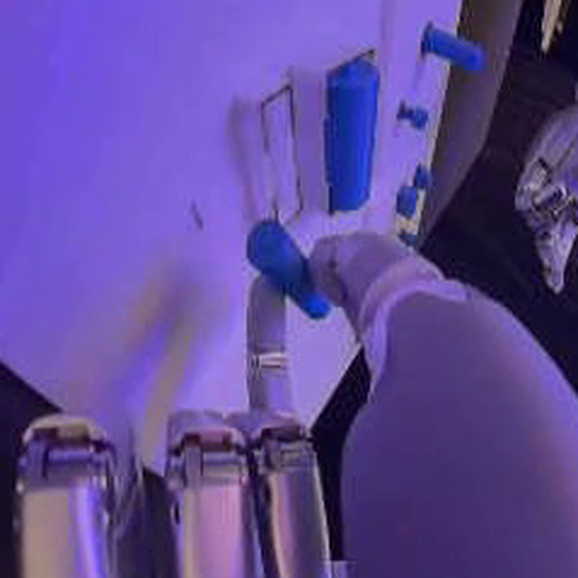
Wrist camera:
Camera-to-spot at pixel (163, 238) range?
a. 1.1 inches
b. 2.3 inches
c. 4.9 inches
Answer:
c
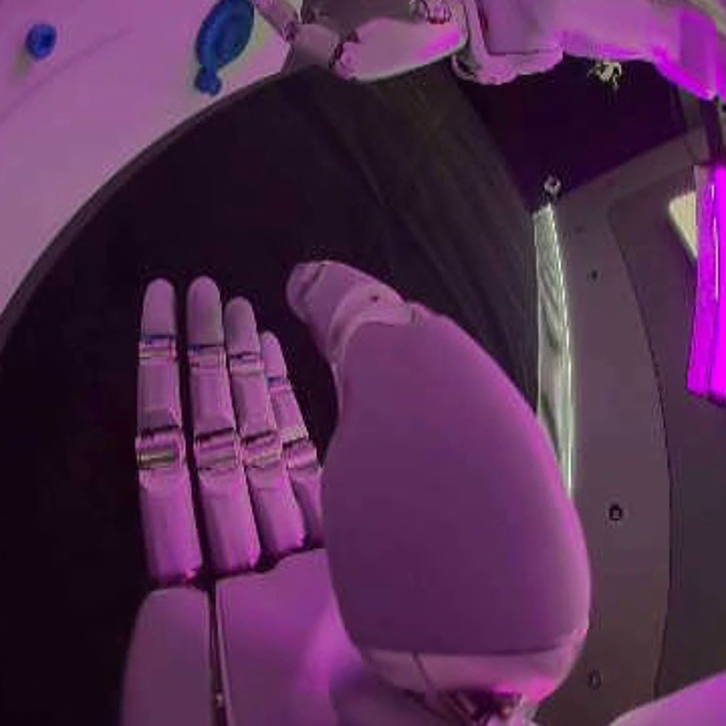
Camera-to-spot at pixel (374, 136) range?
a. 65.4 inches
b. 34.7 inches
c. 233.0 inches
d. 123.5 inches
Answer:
b
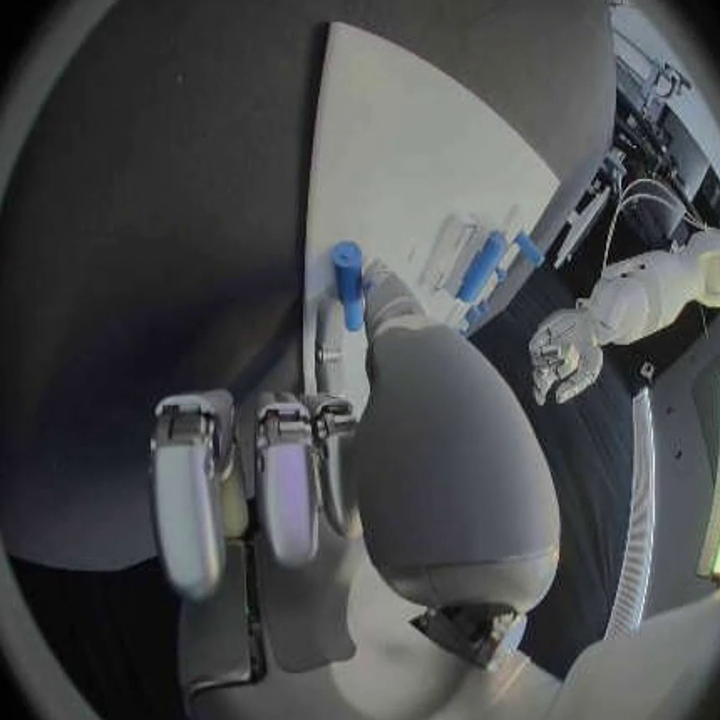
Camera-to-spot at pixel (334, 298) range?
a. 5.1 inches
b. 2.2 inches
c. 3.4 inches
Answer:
a
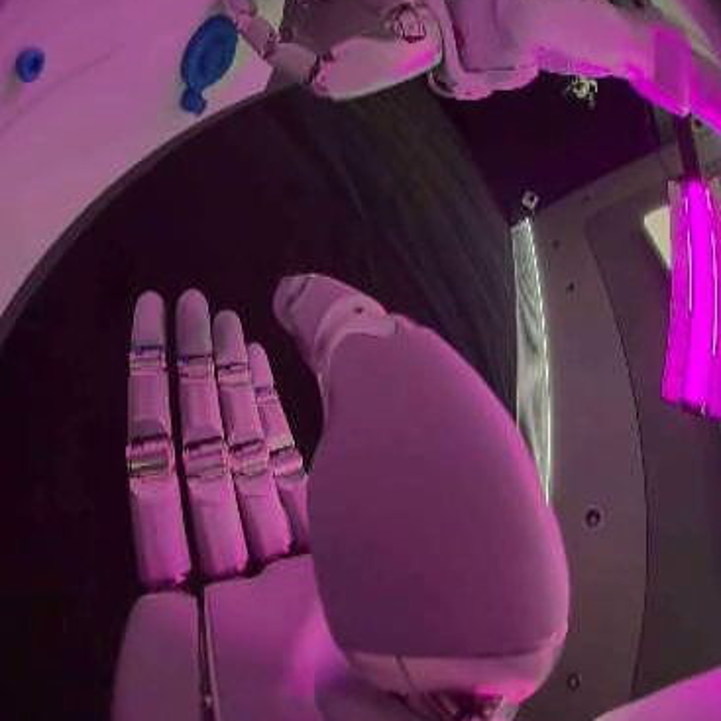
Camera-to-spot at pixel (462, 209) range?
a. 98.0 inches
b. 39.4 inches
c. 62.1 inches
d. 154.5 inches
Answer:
c
